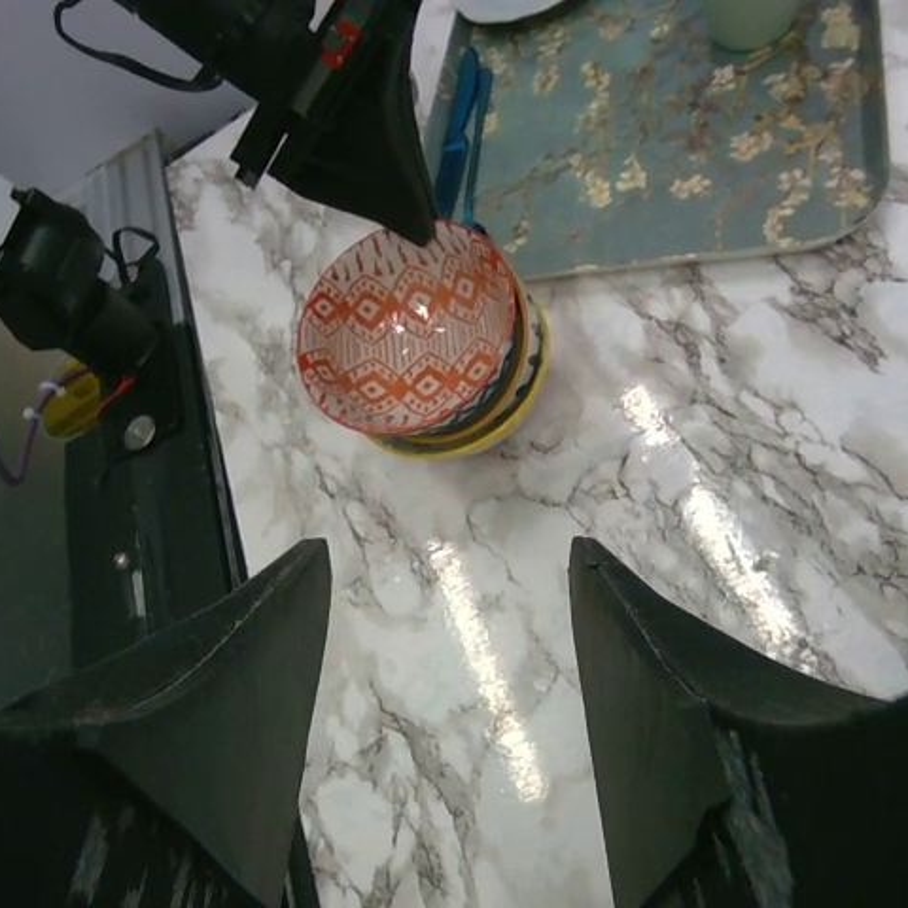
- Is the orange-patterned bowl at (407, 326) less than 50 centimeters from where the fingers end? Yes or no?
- Yes.
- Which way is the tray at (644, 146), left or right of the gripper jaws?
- Right.
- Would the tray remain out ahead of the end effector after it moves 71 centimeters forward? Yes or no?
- No.
